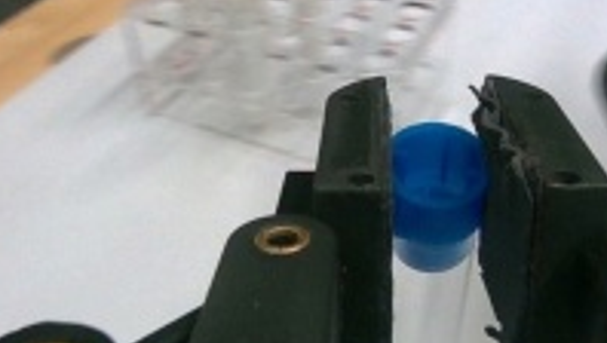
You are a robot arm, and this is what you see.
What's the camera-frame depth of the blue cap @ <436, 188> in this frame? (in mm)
about 94 millimetres
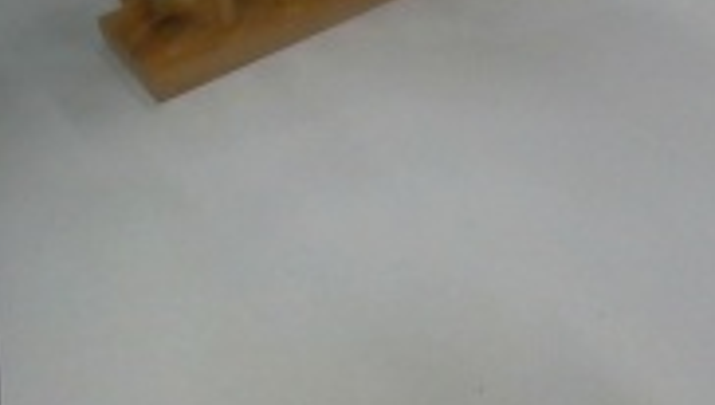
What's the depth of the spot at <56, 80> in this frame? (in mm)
about 403 millimetres
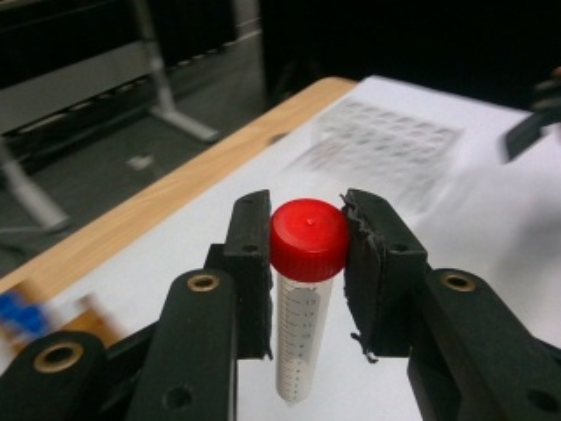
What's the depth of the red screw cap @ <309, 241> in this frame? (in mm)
about 93 millimetres
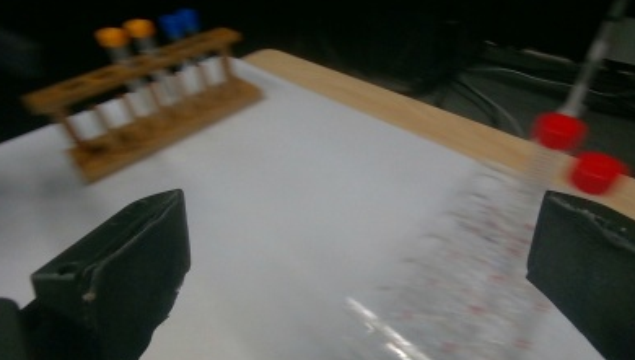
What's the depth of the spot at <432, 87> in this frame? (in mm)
about 1715 millimetres
